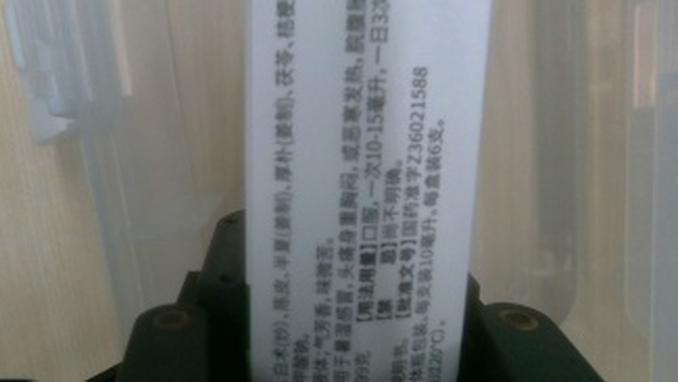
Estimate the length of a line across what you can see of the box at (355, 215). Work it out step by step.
Real size ≈ 3.3 cm
Edges: (247, 215), (472, 215)
Size in the image = 472 − 247 = 225 px
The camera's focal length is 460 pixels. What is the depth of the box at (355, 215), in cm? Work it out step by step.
Distance = focal length × real size / size in the image = 460 × 3.3 / 225 = 6.7 cm
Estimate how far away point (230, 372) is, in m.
0.079
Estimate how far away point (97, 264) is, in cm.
21.4
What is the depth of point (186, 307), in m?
0.078
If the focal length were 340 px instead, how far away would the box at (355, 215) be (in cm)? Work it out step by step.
Distance = focal length × real size / size in the image = 340 × 3.3 / 225 = 5.0 cm
